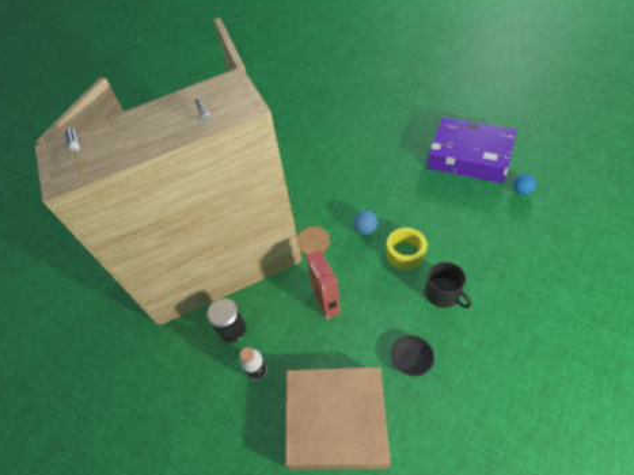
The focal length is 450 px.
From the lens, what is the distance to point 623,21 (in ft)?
5.64

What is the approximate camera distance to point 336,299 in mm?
1082

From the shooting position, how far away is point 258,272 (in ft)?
3.92

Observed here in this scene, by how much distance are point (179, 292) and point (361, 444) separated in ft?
1.81

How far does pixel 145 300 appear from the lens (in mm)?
1071

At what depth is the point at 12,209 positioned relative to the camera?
146.0 cm

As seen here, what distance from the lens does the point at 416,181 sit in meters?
1.38

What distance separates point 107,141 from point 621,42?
1.74 meters

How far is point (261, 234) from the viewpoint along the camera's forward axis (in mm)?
1078

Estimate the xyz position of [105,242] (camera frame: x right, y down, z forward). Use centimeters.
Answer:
(-42.1, 1.0, 87.2)

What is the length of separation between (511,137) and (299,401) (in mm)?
965

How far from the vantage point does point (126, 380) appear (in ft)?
3.60

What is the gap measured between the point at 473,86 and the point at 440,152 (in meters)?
0.40

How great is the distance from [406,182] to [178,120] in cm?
76.2

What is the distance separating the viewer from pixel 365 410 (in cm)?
95.9

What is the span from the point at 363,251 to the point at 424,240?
0.17m

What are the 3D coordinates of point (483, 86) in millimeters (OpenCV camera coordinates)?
(568, -516, 1591)

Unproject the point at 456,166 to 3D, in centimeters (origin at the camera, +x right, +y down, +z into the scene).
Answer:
(40.7, -20.7, 135.3)
